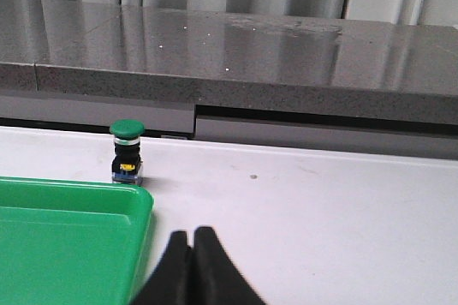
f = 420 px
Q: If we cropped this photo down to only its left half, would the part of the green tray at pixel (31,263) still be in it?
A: yes
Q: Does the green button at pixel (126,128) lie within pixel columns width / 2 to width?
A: no
